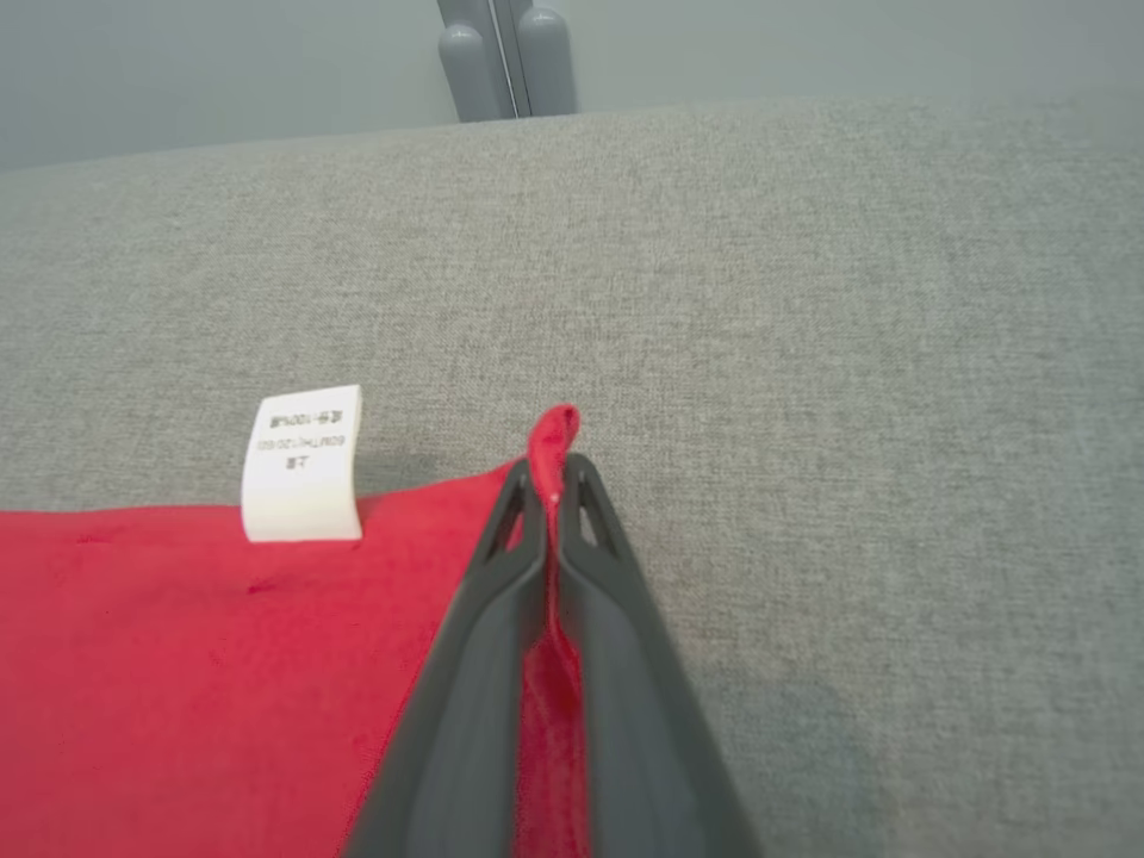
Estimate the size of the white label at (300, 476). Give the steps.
Physical span ≈ 3.2 cm
Edge pixels: (300, 392), (300, 540)
Apparent span = 540 − 392 = 148 px
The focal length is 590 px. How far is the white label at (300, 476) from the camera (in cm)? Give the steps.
Distance = focal length × physical span ÷ apparent span = 590 × 3.2 ÷ 148 = 12.8 cm
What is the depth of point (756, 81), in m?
0.48
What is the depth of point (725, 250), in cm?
17.3
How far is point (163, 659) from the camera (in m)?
0.13
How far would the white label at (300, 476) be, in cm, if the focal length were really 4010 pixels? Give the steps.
Distance = focal length × physical span ÷ apparent span = 4010 × 3.2 ÷ 148 = 86.7 cm
